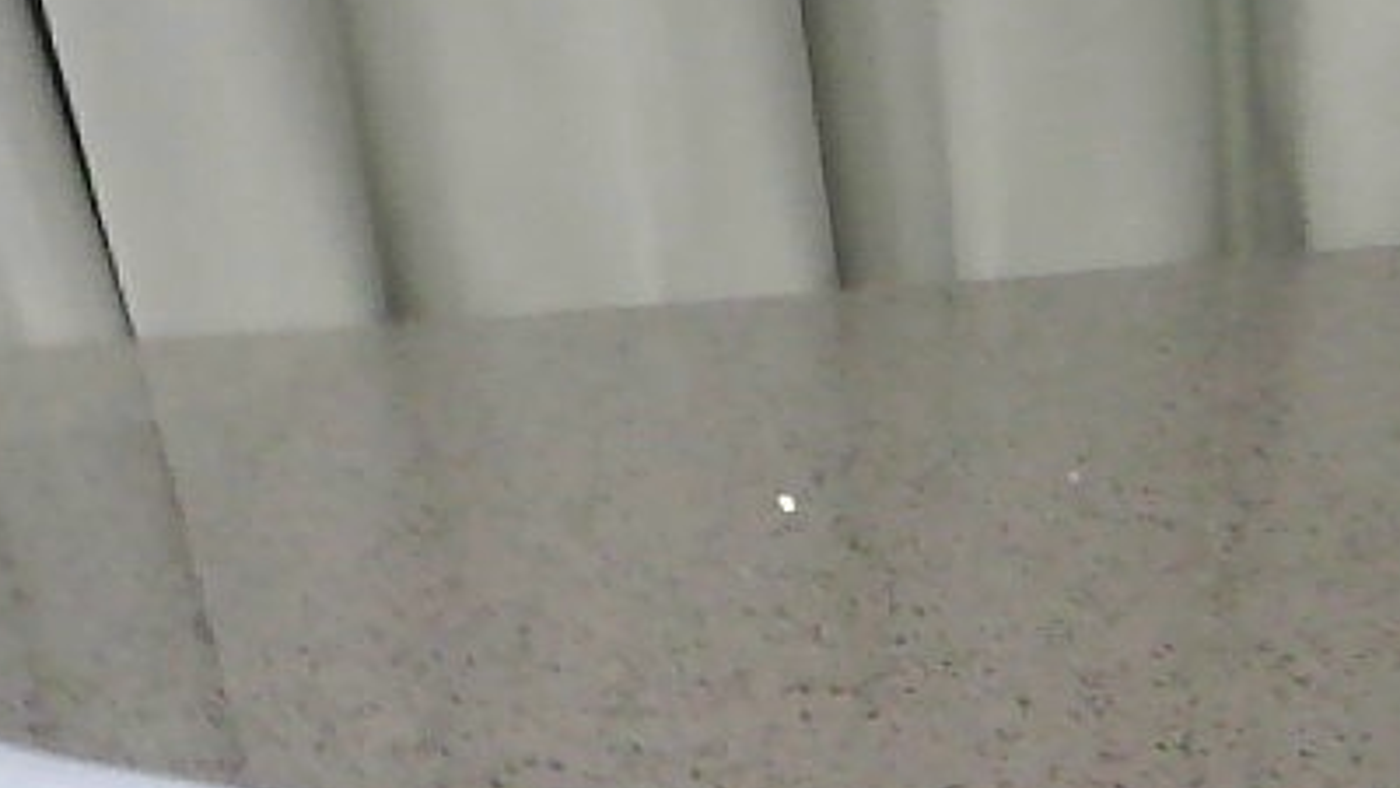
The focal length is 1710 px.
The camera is 15.8 cm above the table.
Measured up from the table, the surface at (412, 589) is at 0.0 cm.
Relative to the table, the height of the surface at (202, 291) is 1.8 cm.
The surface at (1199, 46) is 7.1 cm above the table.
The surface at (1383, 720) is 0.0 cm above the table.
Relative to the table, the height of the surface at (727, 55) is 8.5 cm.
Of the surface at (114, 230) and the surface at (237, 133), the surface at (114, 230) is lower.
